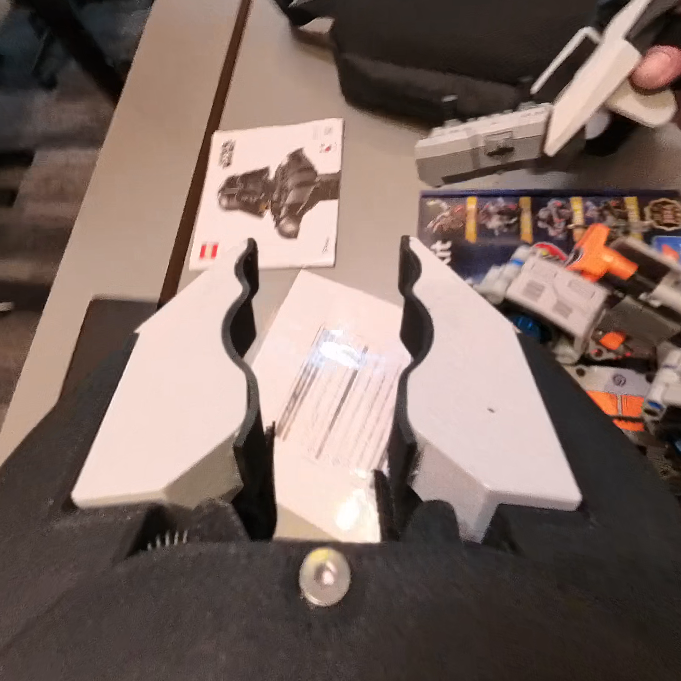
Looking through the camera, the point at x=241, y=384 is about 81 mm away.
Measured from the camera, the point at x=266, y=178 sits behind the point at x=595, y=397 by 278 mm.
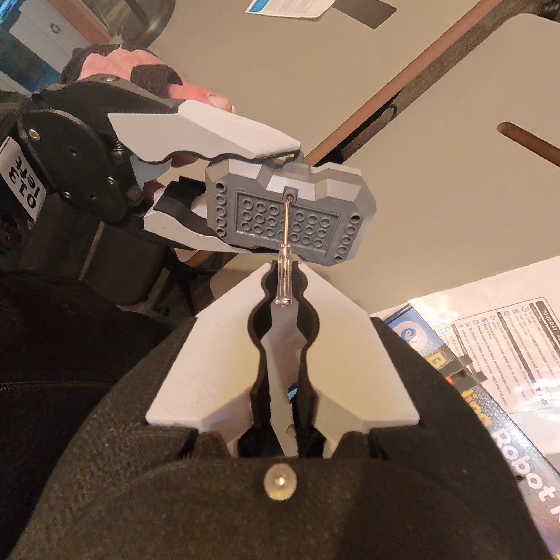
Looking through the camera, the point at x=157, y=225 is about 205 mm away.
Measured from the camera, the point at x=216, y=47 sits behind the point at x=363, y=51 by 252 mm.
